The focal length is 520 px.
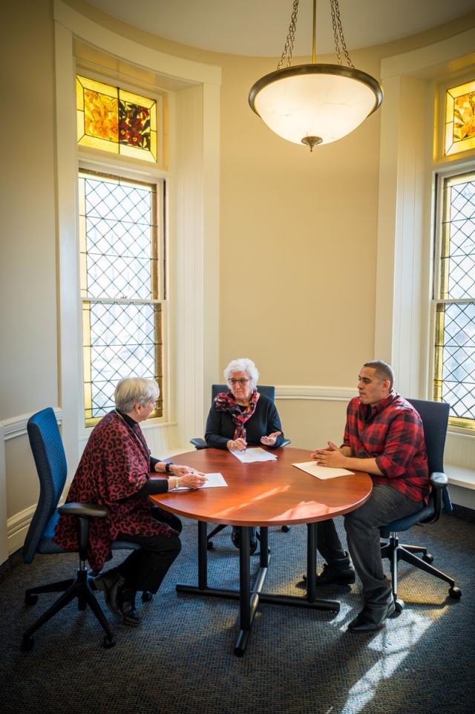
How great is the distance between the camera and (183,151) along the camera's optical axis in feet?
14.1

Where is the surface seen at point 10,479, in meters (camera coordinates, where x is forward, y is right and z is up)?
(3.05, -1.35, -0.73)

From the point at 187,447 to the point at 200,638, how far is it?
7.06 feet

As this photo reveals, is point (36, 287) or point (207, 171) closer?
point (36, 287)

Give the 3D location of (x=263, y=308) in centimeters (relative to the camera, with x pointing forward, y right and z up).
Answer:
(444, 23, 42)

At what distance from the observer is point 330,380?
441 centimetres

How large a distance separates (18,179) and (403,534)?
3.37 m

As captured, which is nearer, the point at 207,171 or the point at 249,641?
the point at 249,641

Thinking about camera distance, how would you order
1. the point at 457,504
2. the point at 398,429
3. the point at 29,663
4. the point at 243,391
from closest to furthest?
the point at 29,663 < the point at 398,429 < the point at 243,391 < the point at 457,504

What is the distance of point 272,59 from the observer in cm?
425

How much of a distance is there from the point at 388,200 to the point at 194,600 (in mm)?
3185

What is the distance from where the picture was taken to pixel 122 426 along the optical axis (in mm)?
2381

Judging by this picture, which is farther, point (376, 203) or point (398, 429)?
point (376, 203)

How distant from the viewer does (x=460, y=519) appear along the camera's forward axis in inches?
148

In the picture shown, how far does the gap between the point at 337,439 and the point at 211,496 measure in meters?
2.34

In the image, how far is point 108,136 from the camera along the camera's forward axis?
4.00 m

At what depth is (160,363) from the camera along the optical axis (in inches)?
175

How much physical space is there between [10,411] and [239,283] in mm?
2153

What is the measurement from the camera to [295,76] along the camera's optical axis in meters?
2.23

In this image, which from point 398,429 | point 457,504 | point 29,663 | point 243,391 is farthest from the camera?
point 457,504

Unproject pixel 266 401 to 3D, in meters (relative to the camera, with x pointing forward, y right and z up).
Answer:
(3.31, 0.19, -0.29)

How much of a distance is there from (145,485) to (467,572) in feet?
6.47

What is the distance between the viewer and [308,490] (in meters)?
2.37
